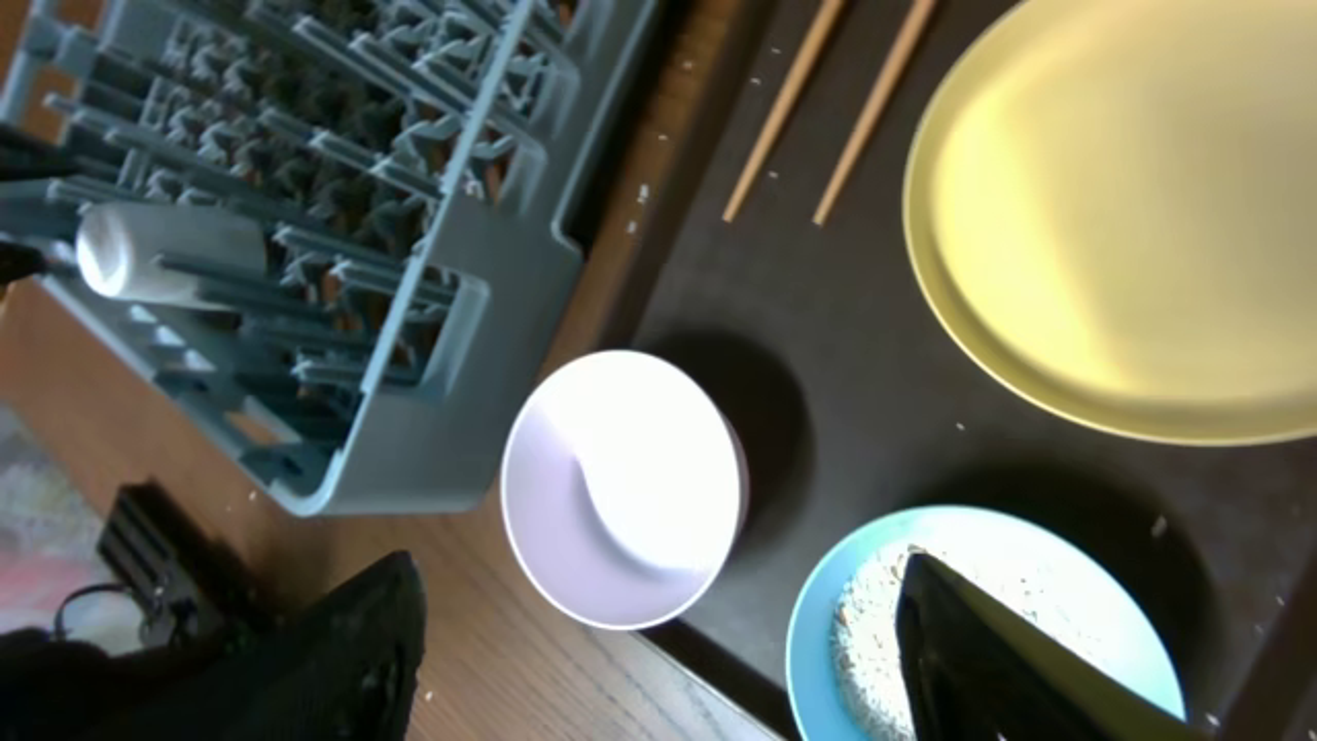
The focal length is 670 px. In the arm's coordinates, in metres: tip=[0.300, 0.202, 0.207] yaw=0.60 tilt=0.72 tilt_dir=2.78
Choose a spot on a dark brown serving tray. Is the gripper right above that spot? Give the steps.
Dark brown serving tray: at (774, 301)
Spot straight below the gripper: (859, 525)
Offset right in the picture: about -0.043 m
Offset up in the picture: about 0.098 m
Picture right, in the arm's axes = (cos(yaw), sin(yaw)) = (cos(0.60), sin(0.60)) = (0.825, 0.565)
Picture up, in the arm's axes = (-sin(yaw), cos(yaw)) = (-0.565, 0.825)
Move = offset right * picture right + offset up * picture up = -0.043 * (0.825, 0.565) + 0.098 * (-0.565, 0.825) = (-0.091, 0.057) m
Target = tip + move = (0.300, 0.202) + (-0.091, 0.057) = (0.209, 0.259) m
Distance to move = sqrt((-0.091)^2 + 0.057^2) = 0.107 m
Lined up (within 0.02 m)? 0.107 >= 0.02, so no
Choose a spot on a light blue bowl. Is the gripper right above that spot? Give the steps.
Light blue bowl: at (984, 536)
Spot straight below the gripper: (859, 525)
Offset right in the picture: about 0.041 m
Offset up in the picture: about -0.002 m
Picture right, in the arm's axes = (cos(yaw), sin(yaw)) = (cos(0.60), sin(0.60)) = (0.825, 0.565)
Picture up, in the arm's axes = (-sin(yaw), cos(yaw)) = (-0.565, 0.825)
Move = offset right * picture right + offset up * picture up = 0.041 * (0.825, 0.565) + (-0.002) * (-0.565, 0.825) = (0.035, 0.022) m
Target = tip + move = (0.300, 0.202) + (0.035, 0.022) = (0.335, 0.224) m
Distance to move = sqrt(0.035^2 + 0.022^2) = 0.041 m
Lined up (within 0.02 m)? 0.041 >= 0.02, so no
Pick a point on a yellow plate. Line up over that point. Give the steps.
Yellow plate: at (1114, 171)
Spot straight below the gripper: (859, 525)
Offset right in the picture: about 0.095 m
Offset up in the picture: about 0.135 m
Picture right, in the arm's axes = (cos(yaw), sin(yaw)) = (cos(0.60), sin(0.60)) = (0.825, 0.565)
Picture up, in the arm's axes = (-sin(yaw), cos(yaw)) = (-0.565, 0.825)
Move = offset right * picture right + offset up * picture up = 0.095 * (0.825, 0.565) + 0.135 * (-0.565, 0.825) = (0.002, 0.165) m
Target = tip + move = (0.300, 0.202) + (0.002, 0.165) = (0.302, 0.367) m
Distance to move = sqrt(0.002^2 + 0.165^2) = 0.165 m
Lined up before moving (within 0.02 m)? 0.165 >= 0.02, so no
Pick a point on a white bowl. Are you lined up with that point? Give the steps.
White bowl: at (624, 462)
Spot straight below the gripper: (859, 525)
Offset right in the picture: about -0.122 m
Offset up in the picture: about 0.023 m
Picture right, in the arm's axes = (cos(yaw), sin(yaw)) = (cos(0.60), sin(0.60)) = (0.825, 0.565)
Picture up, in the arm's axes = (-sin(yaw), cos(yaw)) = (-0.565, 0.825)
Move = offset right * picture right + offset up * picture up = -0.122 * (0.825, 0.565) + 0.023 * (-0.565, 0.825) = (-0.114, -0.050) m
Target = tip + move = (0.300, 0.202) + (-0.114, -0.050) = (0.186, 0.152) m
Distance to move = sqrt((-0.114)^2 + (-0.050)^2) = 0.124 m
Lined up (within 0.02 m)? 0.124 >= 0.02, so no
